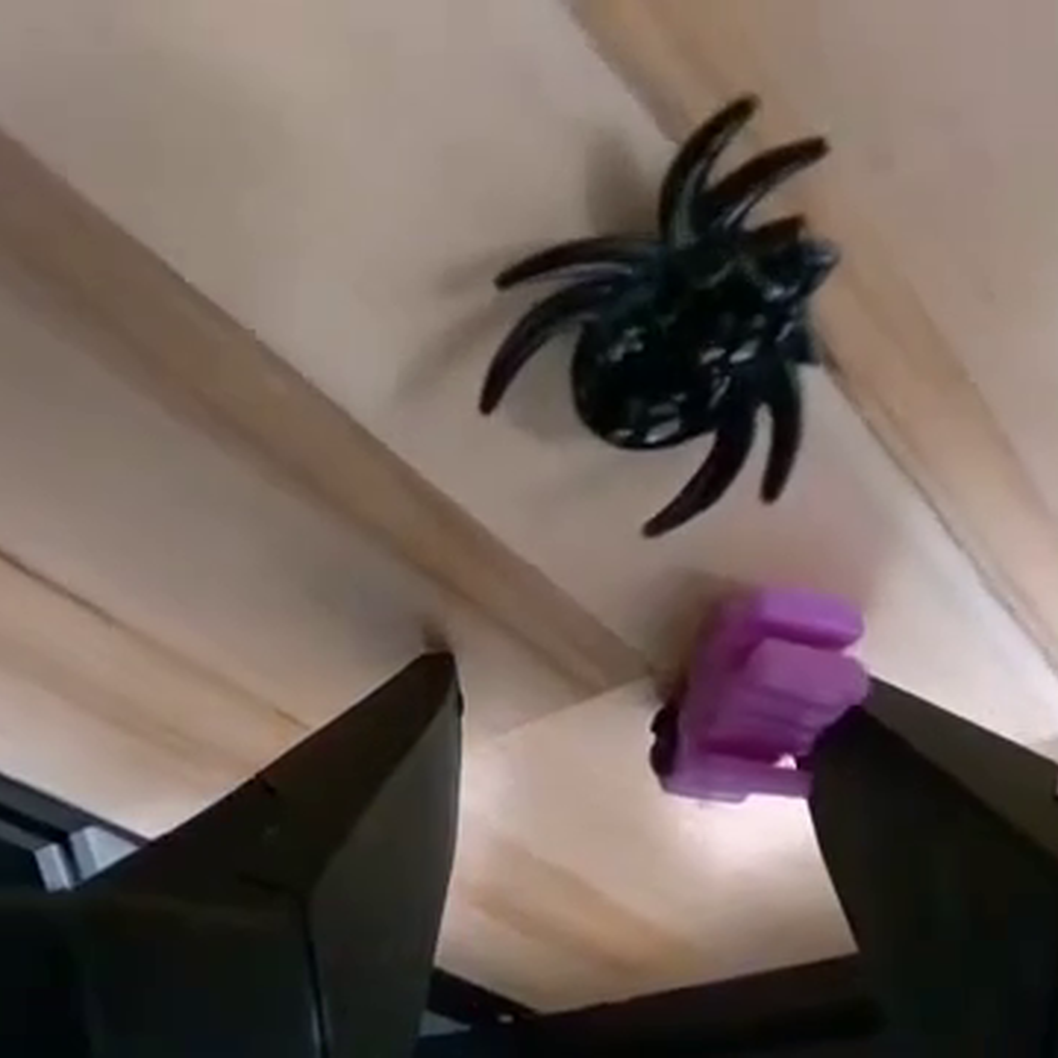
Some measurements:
true width of the purple trinket near (762, 700): 1.5cm
